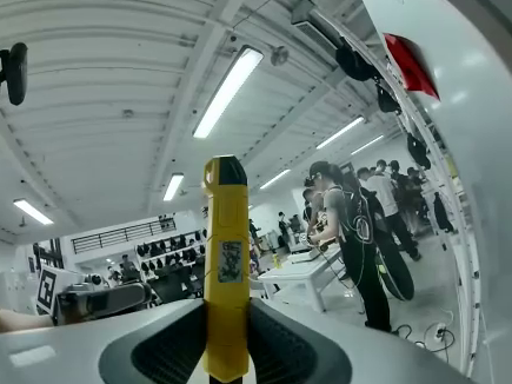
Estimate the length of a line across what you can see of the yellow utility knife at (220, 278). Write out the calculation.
Real size ≈ 2.6 cm
Edges: (204, 279), (248, 278)
Size in the image = √((248 - 204)² + (279 - 278)²) = 44 px
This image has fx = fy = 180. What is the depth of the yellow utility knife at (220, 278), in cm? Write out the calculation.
Depth = focal length × real size / size in the image = 180 × 2.6 / 44 = 10.6 cm
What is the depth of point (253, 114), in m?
2.594
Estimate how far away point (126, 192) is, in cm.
352.6
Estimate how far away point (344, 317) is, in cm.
156.7
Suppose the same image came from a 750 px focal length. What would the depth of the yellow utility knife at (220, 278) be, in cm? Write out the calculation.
Depth = focal length × real size / size in the image = 750 × 2.6 / 44 = 44.3 cm
